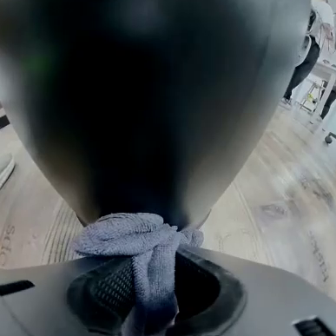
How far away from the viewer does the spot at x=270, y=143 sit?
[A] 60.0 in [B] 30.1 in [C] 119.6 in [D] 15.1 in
[D]
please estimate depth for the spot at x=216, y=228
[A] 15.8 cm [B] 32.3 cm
[A]
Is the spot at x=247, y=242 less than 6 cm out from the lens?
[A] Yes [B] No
[B]
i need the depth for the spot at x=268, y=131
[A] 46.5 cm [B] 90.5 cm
[A]
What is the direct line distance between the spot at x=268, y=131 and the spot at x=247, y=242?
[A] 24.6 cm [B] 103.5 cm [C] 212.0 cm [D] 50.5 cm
[D]
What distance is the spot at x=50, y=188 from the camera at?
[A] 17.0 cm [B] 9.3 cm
[A]
